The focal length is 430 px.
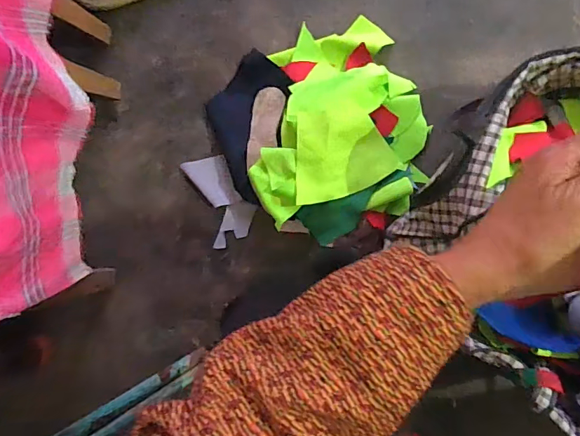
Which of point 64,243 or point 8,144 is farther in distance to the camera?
point 64,243

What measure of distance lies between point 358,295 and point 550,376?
42.6cm

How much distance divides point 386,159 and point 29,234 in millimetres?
534

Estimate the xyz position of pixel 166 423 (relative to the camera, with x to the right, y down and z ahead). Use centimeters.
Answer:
(-6.7, 11.5, 25.6)

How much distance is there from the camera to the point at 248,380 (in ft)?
0.84

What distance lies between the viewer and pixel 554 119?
536 mm

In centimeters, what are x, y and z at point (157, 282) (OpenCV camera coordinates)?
(-24.6, 12.4, 87.0)

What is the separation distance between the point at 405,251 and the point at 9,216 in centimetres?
56.9

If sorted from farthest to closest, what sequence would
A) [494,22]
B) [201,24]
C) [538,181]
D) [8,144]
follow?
[201,24], [494,22], [8,144], [538,181]

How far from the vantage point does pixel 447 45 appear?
27.72 inches

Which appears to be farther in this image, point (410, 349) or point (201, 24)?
point (201, 24)

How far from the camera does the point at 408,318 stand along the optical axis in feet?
0.78

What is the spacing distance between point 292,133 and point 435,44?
29.8 centimetres

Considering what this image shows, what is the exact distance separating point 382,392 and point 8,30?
0.56 meters

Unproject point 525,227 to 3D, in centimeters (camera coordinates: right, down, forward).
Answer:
(12.9, 0.6, 21.9)

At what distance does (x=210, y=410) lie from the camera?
0.25 m

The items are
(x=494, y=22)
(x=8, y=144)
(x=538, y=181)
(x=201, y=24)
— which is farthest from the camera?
(x=201, y=24)

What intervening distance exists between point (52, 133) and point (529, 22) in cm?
76.3

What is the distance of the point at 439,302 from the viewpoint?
23.5cm

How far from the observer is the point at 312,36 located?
74.5 cm

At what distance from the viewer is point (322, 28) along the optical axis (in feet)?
2.44

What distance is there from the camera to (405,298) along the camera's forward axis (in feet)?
0.79

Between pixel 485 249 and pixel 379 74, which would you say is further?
pixel 379 74
